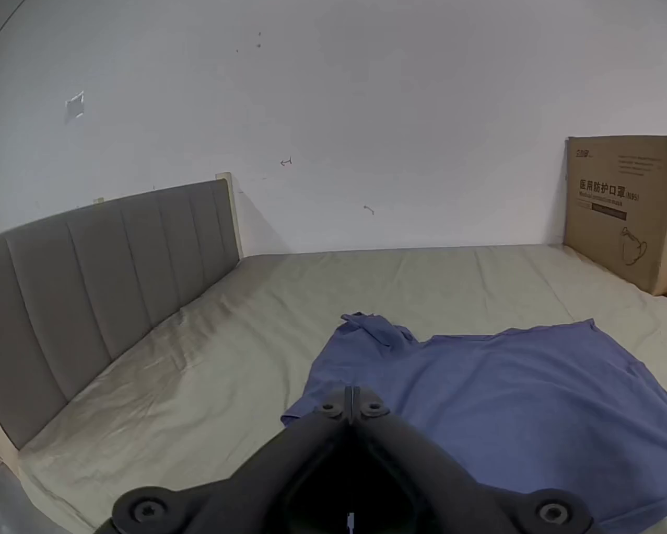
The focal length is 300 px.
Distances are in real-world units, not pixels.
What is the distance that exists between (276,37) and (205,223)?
83.3 centimetres

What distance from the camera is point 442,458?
6.2 cm

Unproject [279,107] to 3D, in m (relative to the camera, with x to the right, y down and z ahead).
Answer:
(-0.231, -0.658, 1.104)

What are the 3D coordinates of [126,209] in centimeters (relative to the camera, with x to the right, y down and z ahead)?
(-52.4, -14.1, 62.5)

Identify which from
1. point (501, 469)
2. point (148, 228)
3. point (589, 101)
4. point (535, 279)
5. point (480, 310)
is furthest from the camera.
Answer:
point (589, 101)

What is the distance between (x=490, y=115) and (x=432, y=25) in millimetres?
448

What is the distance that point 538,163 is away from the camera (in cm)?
101.6

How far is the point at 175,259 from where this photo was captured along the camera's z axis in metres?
0.826

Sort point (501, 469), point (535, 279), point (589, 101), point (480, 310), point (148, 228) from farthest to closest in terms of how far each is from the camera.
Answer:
point (589, 101), point (535, 279), point (148, 228), point (480, 310), point (501, 469)

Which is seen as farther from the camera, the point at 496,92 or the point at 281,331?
the point at 496,92

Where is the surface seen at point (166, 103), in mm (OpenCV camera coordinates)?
(-816, -776, 1148)

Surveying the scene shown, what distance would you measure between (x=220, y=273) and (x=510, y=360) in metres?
0.986

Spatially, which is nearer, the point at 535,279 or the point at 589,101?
the point at 535,279

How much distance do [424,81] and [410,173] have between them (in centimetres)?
38.7

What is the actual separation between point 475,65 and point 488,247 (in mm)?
766

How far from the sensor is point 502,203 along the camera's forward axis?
43.48 inches

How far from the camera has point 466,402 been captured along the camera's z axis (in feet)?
1.294

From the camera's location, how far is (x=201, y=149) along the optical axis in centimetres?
120.8

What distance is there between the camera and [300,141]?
114.4 centimetres

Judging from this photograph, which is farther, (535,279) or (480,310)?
(535,279)

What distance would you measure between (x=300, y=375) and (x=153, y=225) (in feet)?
1.911

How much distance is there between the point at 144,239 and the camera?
2.271 feet

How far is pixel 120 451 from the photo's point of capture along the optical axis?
0.320 m
